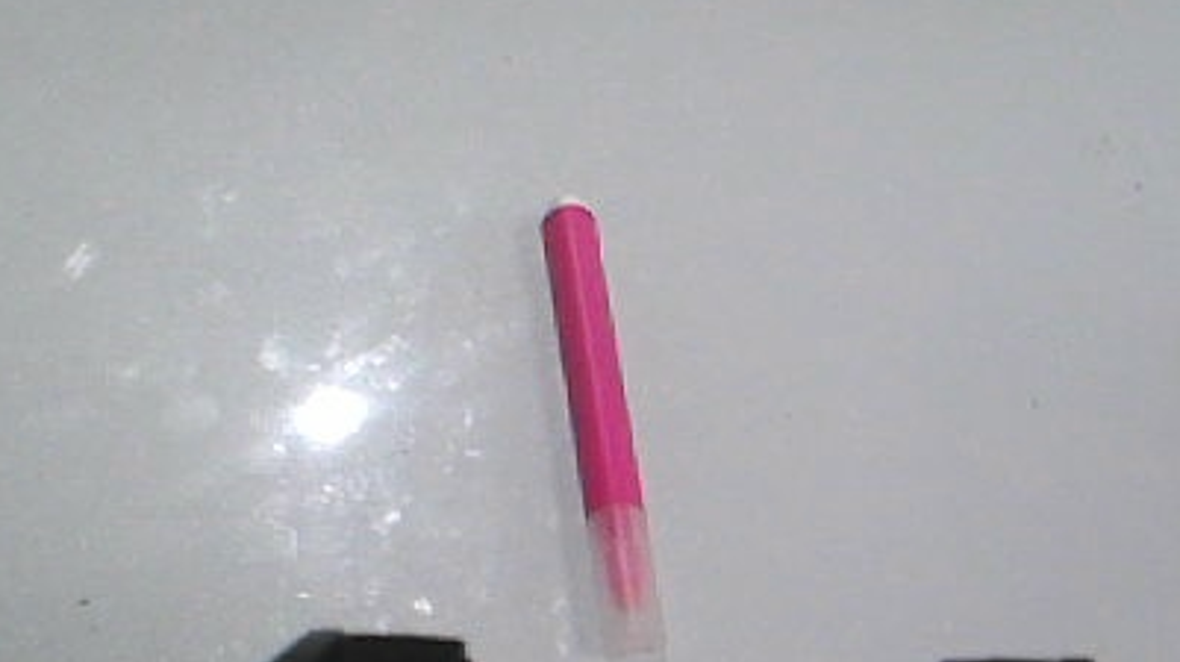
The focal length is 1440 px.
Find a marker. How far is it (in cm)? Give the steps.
Position in the image: (575, 245)
Edge pixels: (567, 200), (637, 654)
Size in pixels = √((637 - 567)² + (654 - 200)²) = 459 px
True size ≈ 12.8 cm
Depth = focal length × true size / size in pixels = 1440 × 12.8 / 459 = 40.2 cm
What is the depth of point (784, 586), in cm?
37.1
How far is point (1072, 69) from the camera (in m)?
0.473
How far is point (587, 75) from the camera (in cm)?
44.4
